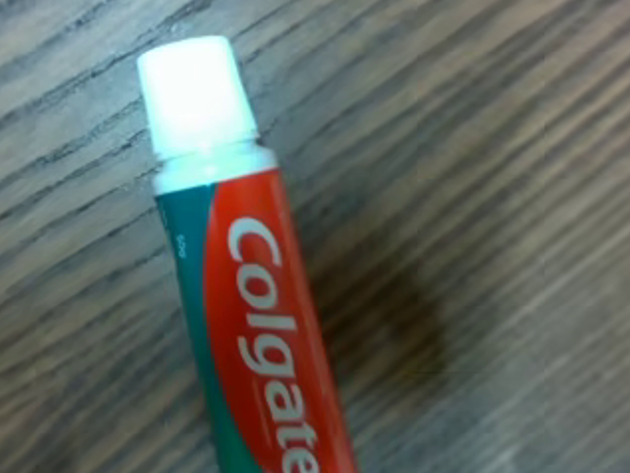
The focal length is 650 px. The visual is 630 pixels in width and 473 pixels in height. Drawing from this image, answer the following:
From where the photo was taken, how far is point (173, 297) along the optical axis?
0.12 m

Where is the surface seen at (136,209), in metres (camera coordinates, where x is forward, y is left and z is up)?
(0.120, 0.034, 0.005)

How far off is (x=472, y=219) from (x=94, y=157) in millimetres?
73

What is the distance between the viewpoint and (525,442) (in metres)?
0.13

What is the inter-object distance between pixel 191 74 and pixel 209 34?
21 mm

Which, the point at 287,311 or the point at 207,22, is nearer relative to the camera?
the point at 287,311

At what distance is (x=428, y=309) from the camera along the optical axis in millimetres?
128

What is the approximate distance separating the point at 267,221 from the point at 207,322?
18mm

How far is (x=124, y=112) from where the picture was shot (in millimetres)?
119

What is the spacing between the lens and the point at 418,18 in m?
0.12

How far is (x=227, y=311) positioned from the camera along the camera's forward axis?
0.10 metres

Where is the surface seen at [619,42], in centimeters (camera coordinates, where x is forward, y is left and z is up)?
(13.0, -5.9, 3.7)

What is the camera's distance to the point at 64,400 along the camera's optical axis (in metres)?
0.12

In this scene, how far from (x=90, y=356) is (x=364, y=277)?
0.180 ft

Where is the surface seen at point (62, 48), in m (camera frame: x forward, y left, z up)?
(0.117, 0.046, 0.034)

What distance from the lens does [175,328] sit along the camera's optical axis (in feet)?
0.40

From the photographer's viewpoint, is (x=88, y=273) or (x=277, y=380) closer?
(x=277, y=380)

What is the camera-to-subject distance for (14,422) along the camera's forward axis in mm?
119

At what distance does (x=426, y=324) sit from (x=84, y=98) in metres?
0.08
